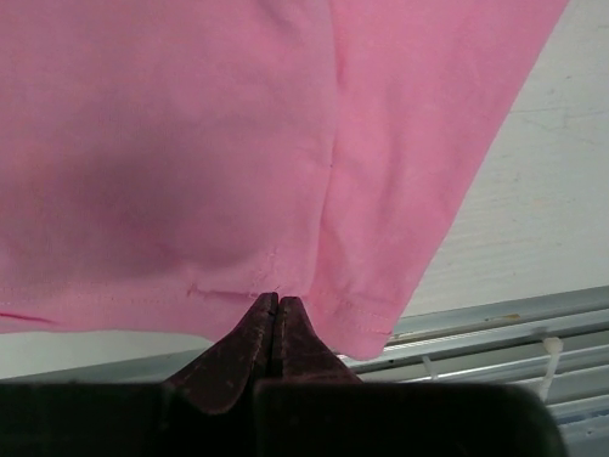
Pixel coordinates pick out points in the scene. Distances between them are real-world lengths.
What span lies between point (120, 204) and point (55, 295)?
4.4 cm

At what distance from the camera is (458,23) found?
0.15 metres

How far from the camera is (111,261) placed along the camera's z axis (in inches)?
6.76

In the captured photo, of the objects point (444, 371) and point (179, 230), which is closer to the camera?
point (179, 230)

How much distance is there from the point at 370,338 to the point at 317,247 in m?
0.04

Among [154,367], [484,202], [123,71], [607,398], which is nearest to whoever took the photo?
[123,71]

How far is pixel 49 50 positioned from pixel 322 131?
0.276 feet

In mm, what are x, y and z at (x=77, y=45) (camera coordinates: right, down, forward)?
(-65, -52, 137)

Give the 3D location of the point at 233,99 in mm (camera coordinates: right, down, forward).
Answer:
(-22, -40, 150)

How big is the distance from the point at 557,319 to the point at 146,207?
0.20 meters

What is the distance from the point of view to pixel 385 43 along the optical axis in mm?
151

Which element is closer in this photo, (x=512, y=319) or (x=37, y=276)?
(x=37, y=276)

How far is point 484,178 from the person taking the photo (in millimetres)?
183

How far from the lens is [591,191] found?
0.20 metres

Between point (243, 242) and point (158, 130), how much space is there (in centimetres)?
4.8

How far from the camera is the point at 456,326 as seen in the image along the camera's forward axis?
0.756ft

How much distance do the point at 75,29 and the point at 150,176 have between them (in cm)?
4.8

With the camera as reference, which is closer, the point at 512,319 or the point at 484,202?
the point at 484,202

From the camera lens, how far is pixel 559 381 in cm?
26.9

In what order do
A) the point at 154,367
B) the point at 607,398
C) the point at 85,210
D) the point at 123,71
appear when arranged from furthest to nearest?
the point at 607,398
the point at 154,367
the point at 85,210
the point at 123,71

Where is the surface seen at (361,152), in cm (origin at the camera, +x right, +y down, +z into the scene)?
(2.0, -2.6, 16.7)

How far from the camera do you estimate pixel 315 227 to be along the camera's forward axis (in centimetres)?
17.4

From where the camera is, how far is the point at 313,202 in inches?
6.70
